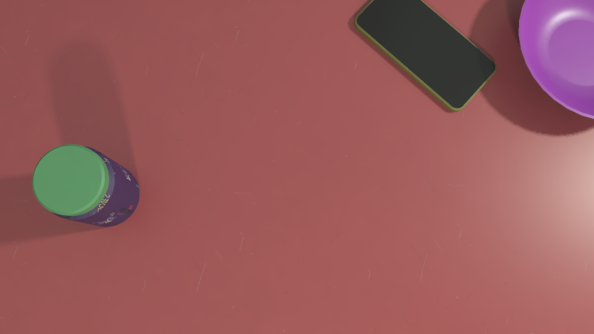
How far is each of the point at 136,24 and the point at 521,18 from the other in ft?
1.362

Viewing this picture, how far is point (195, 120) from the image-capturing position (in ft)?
1.854

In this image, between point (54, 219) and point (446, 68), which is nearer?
point (54, 219)

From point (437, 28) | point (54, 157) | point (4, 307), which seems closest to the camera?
point (54, 157)

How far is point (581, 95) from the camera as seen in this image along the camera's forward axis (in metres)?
0.580

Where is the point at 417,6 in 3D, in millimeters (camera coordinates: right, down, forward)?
(135, -180, 590)

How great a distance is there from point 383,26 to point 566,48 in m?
0.209

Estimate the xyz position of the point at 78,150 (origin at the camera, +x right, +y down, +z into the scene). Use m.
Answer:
(-0.184, -0.014, 0.443)

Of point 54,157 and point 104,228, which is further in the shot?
point 104,228

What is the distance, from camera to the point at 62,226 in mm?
540

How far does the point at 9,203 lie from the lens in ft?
1.779

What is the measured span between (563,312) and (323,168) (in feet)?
0.944

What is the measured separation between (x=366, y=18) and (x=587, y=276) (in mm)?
361

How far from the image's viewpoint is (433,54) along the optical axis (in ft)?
1.903

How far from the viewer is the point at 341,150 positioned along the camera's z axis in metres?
0.565

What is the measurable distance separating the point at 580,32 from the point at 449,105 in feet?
0.589

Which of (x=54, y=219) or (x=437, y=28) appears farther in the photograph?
(x=437, y=28)

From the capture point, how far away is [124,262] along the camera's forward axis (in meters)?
0.535

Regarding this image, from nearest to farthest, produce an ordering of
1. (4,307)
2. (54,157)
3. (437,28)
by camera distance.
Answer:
(54,157)
(4,307)
(437,28)

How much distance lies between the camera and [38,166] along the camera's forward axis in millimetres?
439

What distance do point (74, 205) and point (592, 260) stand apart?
0.513m

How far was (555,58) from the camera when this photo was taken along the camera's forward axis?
58.9 cm

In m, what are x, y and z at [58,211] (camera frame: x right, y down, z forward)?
(-0.197, 0.037, 0.433)
